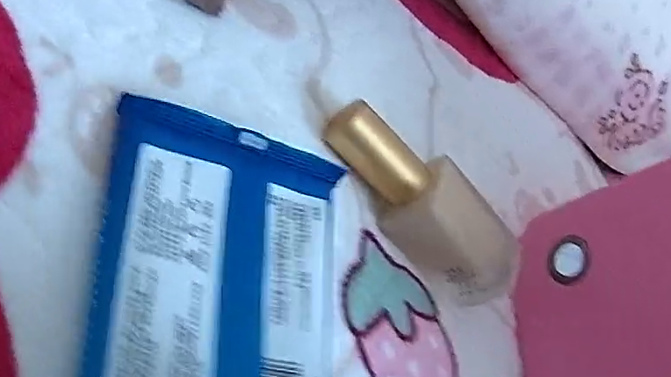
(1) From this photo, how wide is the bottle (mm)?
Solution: Close to 44 mm.
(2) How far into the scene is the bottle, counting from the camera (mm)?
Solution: Maybe 270 mm.
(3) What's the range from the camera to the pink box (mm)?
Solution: The pink box sits about 263 mm away.
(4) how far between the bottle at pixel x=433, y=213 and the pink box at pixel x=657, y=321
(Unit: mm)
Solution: Around 117 mm.
